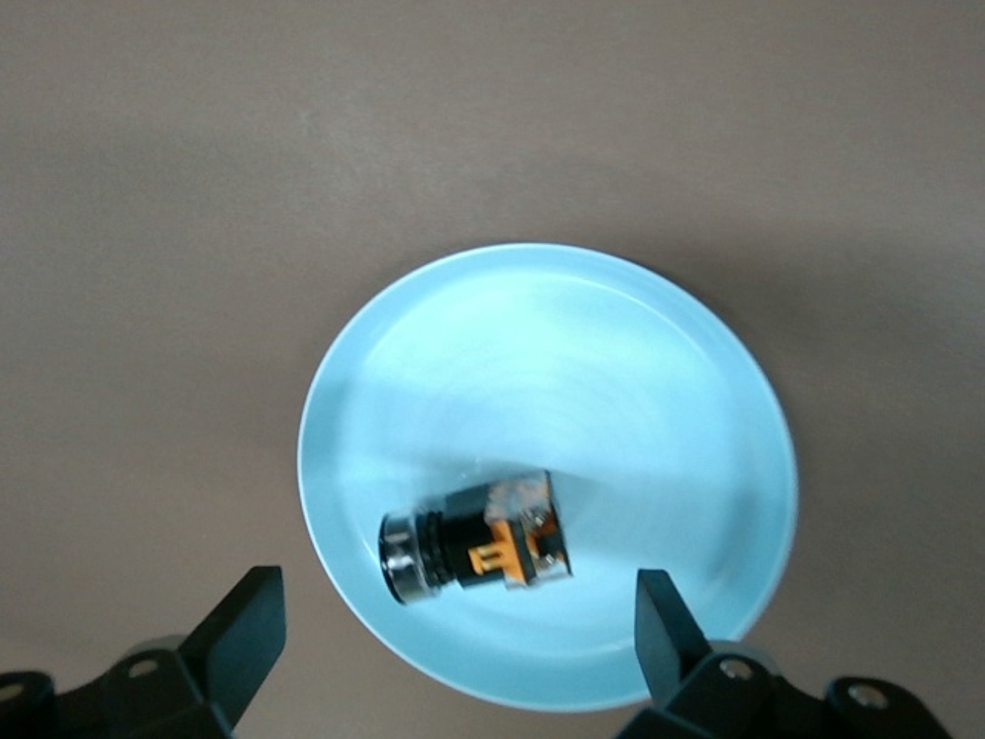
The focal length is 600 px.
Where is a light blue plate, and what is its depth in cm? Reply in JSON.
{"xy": [647, 385], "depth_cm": 21.5}
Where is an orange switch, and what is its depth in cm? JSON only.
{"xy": [477, 553], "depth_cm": 20.8}
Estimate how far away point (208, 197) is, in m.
0.238
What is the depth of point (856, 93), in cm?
18.9
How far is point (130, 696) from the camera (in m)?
0.097
